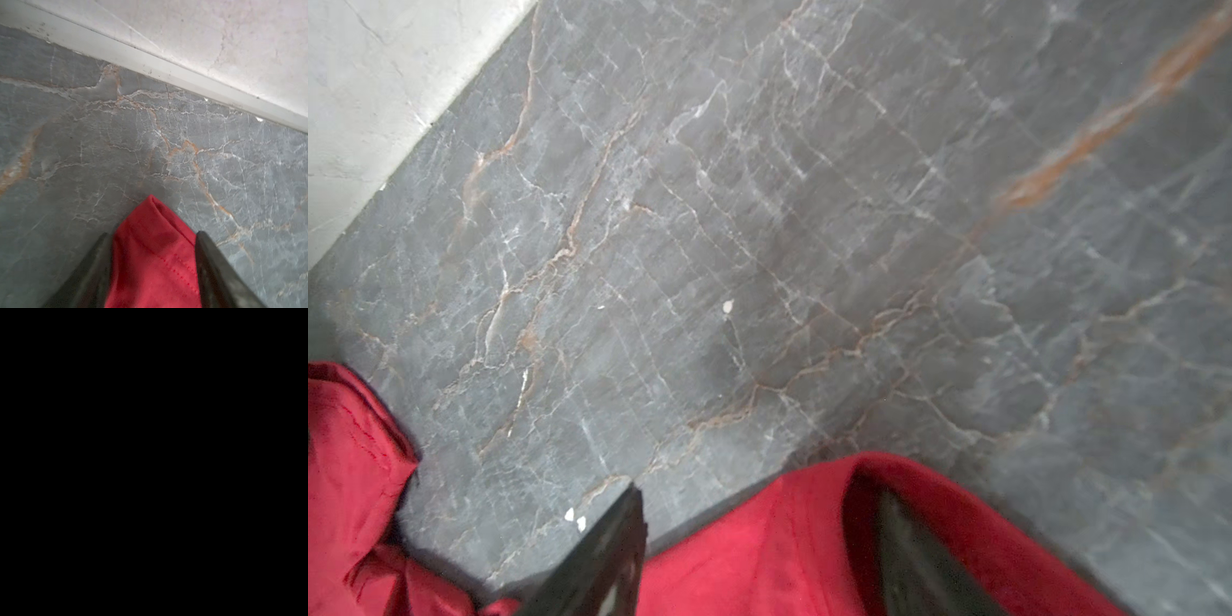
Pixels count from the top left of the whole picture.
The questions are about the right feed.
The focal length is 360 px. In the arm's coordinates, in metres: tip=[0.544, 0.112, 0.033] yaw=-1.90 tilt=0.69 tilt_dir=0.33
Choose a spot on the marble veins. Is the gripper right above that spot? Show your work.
Marble veins: pixel (579, 221)
Going straight down, the gripper lands at: (781, 481)
Offset right in the picture ≈ -0.089 m
Offset up in the picture ≈ 0.083 m
Picture right, in the arm's axes = (cos(yaw), sin(yaw)) = (cos(-1.90), sin(-1.90)) = (-0.323, -0.946)
Picture up, in the arm's axes = (-sin(yaw), cos(yaw)) = (0.946, -0.323)
Move = offset right · picture right + offset up · picture up = -0.089 · (-0.323, -0.946) + 0.083 · (0.946, -0.323) = (0.107, 0.057) m
New position = tip + move = (0.544, 0.112) + (0.107, 0.057) = (0.651, 0.169) m
Distance to move = √(0.107² + 0.057²) = 0.121 m
Lined up (within 0.02 m)? 0.121 ≥ 0.02, so no
